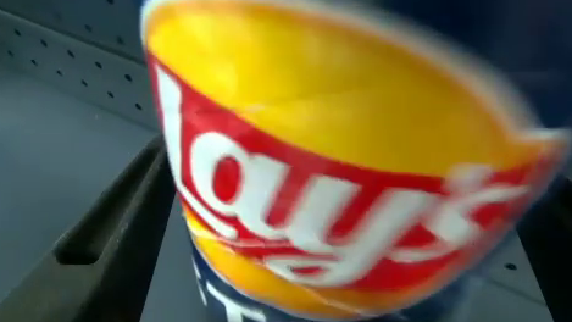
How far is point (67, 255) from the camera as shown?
0.259 ft

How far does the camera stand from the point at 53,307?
0.222 ft

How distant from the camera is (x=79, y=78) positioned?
316 mm

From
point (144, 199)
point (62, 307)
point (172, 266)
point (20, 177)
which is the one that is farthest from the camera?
point (20, 177)

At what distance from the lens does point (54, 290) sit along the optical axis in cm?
7.1

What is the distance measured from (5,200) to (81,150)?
0.056 metres

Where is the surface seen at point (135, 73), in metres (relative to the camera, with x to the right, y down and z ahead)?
(-0.102, -0.060, 0.276)

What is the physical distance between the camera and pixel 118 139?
1.010 feet

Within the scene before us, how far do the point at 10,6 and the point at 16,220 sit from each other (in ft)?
0.529

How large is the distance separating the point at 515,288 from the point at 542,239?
6.58 inches

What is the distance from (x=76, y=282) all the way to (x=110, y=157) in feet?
0.794

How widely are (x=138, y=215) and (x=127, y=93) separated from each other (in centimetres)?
23.2

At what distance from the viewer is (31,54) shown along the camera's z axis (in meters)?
0.328

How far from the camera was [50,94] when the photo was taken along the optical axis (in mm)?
339

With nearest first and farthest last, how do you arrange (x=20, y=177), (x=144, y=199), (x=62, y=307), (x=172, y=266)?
(x=62, y=307), (x=144, y=199), (x=172, y=266), (x=20, y=177)

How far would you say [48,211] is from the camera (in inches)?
10.35

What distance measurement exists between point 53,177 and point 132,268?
0.236m

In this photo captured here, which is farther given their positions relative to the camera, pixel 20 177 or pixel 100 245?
pixel 20 177

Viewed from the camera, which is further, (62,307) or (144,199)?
(144,199)

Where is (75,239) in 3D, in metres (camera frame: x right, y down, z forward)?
(-0.042, 0.015, 0.081)

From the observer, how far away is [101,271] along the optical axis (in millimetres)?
74

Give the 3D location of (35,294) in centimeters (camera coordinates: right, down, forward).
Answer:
(-4.2, 2.3, 7.0)
